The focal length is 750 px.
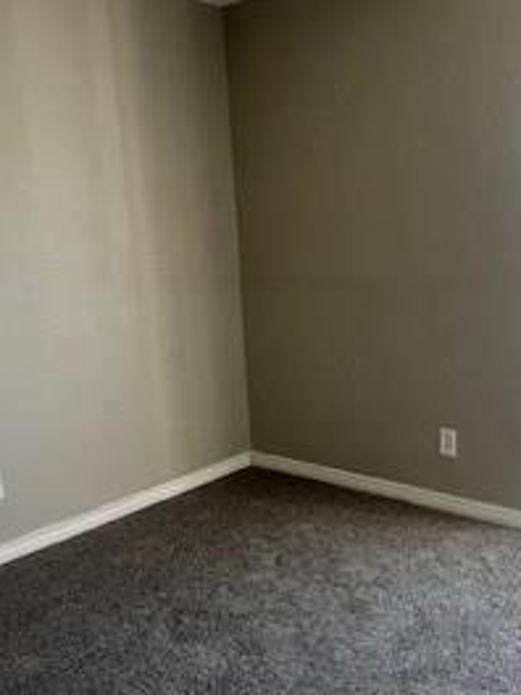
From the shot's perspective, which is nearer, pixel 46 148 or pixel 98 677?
pixel 98 677

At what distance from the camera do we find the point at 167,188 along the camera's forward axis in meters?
3.77

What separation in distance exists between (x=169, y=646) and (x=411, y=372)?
160cm

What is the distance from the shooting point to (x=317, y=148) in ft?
11.8

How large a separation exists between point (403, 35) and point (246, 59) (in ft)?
3.13

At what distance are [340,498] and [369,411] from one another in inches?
17.8

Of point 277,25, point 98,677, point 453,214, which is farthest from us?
point 277,25

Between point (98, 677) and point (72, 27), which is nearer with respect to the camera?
point (98, 677)

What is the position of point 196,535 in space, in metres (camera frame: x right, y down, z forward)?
(-0.26, 0.84, 3.34)

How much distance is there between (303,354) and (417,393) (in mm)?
718

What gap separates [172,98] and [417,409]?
1.90 m

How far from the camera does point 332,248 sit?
11.9 feet

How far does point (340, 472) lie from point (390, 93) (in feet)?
6.05

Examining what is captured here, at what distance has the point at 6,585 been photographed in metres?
3.04

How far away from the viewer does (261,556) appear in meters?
3.08

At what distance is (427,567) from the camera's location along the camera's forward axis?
2.83 metres

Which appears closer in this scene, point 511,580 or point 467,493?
point 511,580

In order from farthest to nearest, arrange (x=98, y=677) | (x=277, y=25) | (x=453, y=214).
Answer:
(x=277, y=25), (x=453, y=214), (x=98, y=677)

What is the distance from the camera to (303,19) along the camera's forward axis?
11.7ft

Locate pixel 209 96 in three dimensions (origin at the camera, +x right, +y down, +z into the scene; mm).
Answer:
(-225, -1255, 3908)

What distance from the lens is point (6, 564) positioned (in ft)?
10.6

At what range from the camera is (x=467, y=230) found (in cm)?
309

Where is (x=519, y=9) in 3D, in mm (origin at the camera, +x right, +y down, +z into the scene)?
(1007, -1296, 2808)
